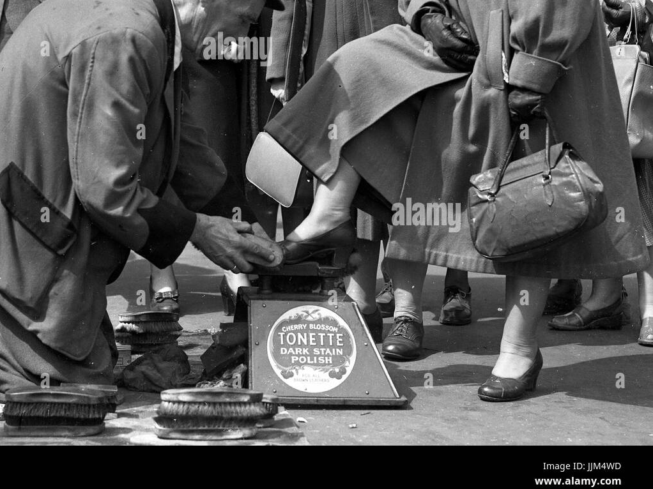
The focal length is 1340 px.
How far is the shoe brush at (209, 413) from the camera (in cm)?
377.9
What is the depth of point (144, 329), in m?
4.977
